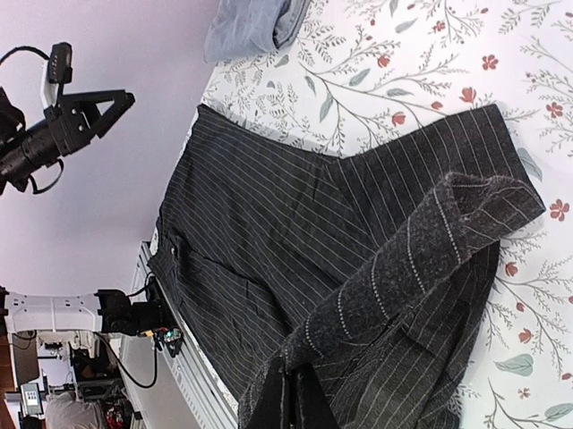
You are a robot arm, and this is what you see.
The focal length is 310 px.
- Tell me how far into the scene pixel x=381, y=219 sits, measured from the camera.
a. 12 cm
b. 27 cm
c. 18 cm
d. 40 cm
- b
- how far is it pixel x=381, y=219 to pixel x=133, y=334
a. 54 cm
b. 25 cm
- a
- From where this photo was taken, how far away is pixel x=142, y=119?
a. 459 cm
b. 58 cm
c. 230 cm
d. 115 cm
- b
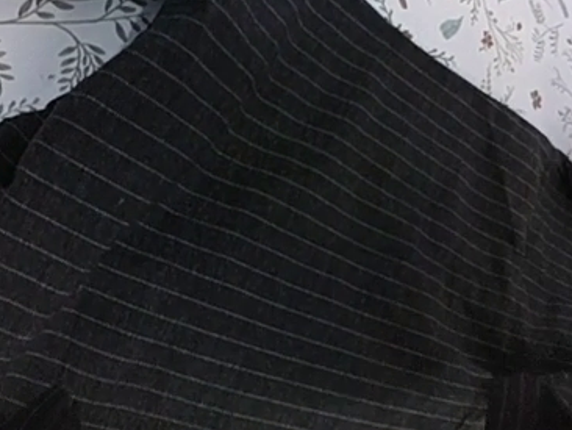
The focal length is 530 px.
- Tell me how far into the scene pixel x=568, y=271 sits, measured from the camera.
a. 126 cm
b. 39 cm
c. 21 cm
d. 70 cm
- b
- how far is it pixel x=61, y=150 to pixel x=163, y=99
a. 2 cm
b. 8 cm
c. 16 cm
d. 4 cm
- d
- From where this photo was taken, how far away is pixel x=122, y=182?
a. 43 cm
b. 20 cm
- b
